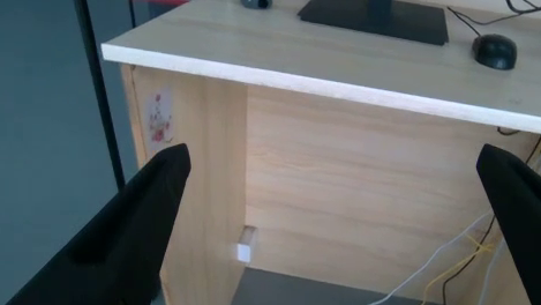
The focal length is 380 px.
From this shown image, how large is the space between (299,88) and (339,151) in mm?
618

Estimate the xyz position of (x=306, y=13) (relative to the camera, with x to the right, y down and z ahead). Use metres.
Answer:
(0.057, -0.218, 0.604)

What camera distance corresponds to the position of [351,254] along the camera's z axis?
1.180 metres

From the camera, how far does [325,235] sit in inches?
45.61

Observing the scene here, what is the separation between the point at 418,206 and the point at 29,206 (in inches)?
60.94

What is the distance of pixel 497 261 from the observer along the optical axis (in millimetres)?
986

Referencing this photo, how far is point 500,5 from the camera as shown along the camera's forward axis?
0.771 meters

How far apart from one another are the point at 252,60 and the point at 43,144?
1.840 metres

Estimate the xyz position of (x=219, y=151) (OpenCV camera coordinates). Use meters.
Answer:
(-0.111, 0.002, 0.851)

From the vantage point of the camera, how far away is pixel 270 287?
1240 mm

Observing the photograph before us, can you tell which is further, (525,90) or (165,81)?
(165,81)

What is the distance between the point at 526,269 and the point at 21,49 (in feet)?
9.892

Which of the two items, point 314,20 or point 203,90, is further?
point 203,90

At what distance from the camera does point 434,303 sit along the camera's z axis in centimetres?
119.6

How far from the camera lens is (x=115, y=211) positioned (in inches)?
3.77

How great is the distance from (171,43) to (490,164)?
41.0 cm

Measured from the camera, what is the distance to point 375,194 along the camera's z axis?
1.043 meters

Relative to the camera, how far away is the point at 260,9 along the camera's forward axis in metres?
0.622

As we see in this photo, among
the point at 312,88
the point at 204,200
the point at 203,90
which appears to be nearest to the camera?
the point at 312,88

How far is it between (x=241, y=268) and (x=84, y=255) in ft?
3.983

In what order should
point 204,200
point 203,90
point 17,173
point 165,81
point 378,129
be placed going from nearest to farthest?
point 165,81 → point 203,90 → point 204,200 → point 378,129 → point 17,173

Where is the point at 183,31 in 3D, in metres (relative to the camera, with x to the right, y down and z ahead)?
(-0.110, -0.153, 0.504)
